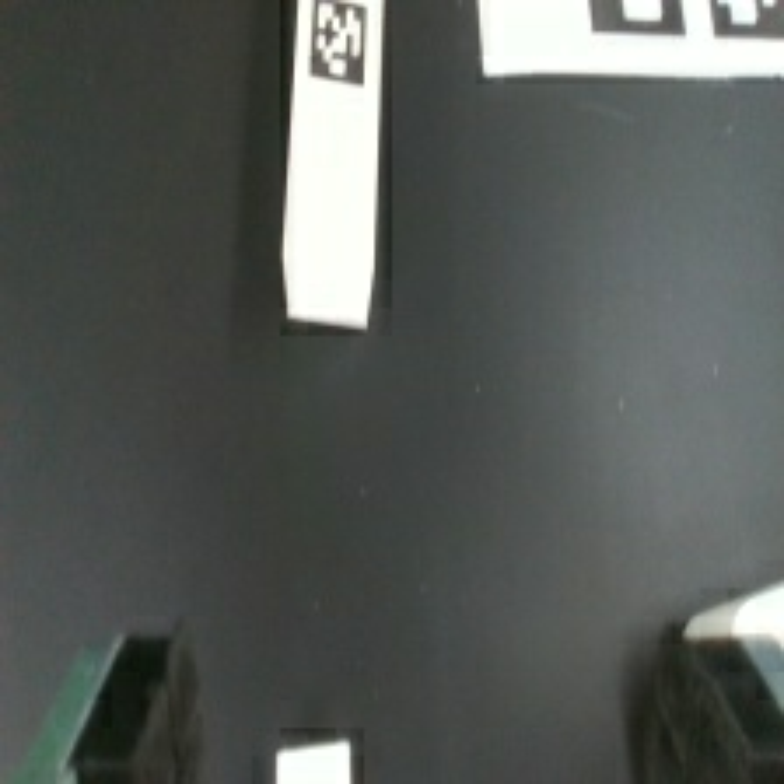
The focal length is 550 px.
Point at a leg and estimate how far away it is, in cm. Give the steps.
Position in the image: (334, 159)
Edge pixels: (290, 161), (377, 165)
Apparent size = √((377 − 290)² + (165 − 161)²) = 87 px
Actual size ≈ 3.1 cm
Distance = focal length × actual size ÷ apparent size = 550 × 3.1 ÷ 87 = 19.6 cm
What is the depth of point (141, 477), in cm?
19.5
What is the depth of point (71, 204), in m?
0.210
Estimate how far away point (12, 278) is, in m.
0.203
